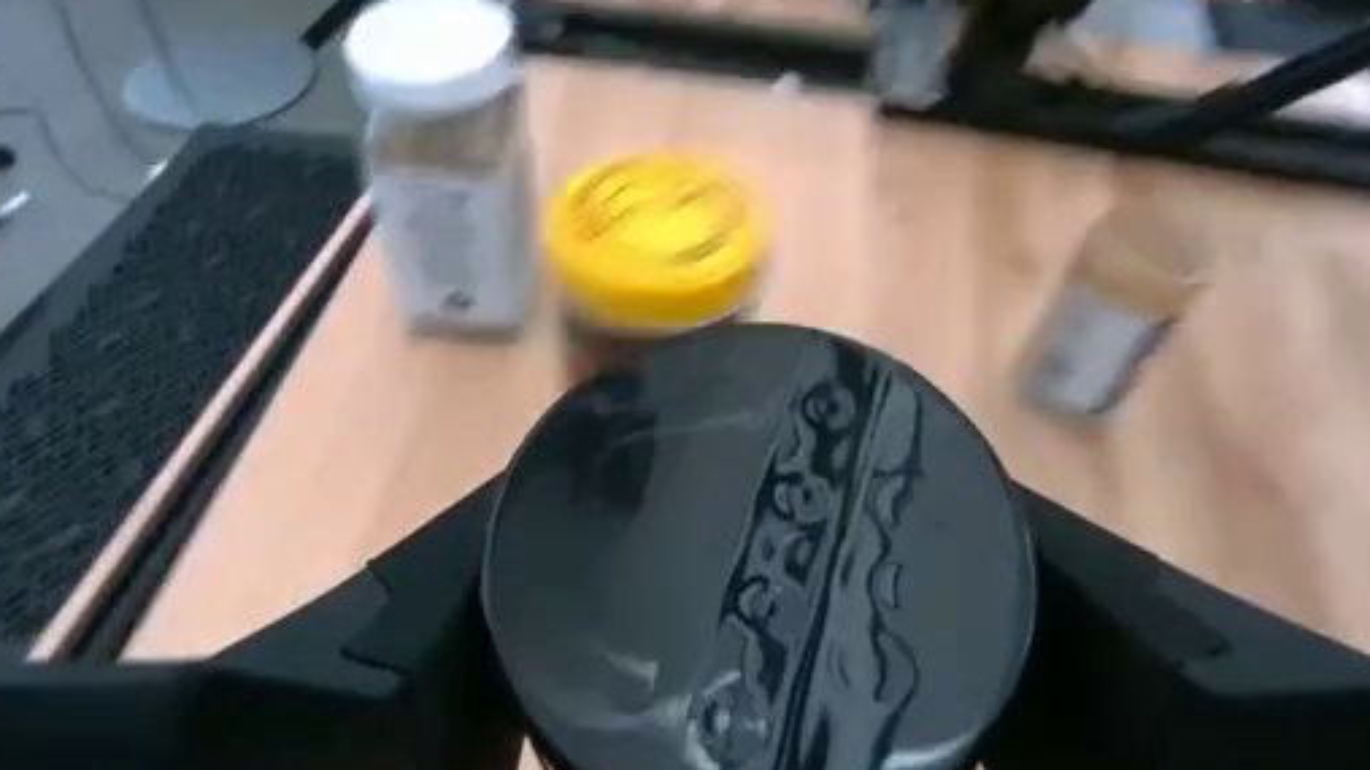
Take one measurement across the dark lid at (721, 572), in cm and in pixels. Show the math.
Physical span: about 4.4 cm
Edges: (485, 572), (1030, 572)
Span in the image = 1030 - 485 = 545 px
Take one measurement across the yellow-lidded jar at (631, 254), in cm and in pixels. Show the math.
Physical span: about 4.7 cm
Edges: (559, 282), (759, 206)
Span in the image = sqrt((759 - 559)^2 + (282 - 206)^2) = 214 px
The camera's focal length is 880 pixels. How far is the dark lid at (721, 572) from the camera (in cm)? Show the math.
Depth = focal length * physical span / span in the image = 880 * 4.4 / 545 = 7.1 cm
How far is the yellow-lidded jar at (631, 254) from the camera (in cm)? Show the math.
Depth = focal length * physical span / span in the image = 880 * 4.7 / 214 = 19.3 cm
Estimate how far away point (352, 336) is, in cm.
30.6
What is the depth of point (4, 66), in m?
1.92
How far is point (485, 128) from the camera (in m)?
0.25
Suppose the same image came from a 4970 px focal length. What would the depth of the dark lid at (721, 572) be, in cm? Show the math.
Depth = focal length * physical span / span in the image = 4970 * 4.4 / 545 = 40.1 cm
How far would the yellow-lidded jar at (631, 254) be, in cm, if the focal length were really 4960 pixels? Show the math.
Depth = focal length * physical span / span in the image = 4960 * 4.7 / 214 = 108.9 cm
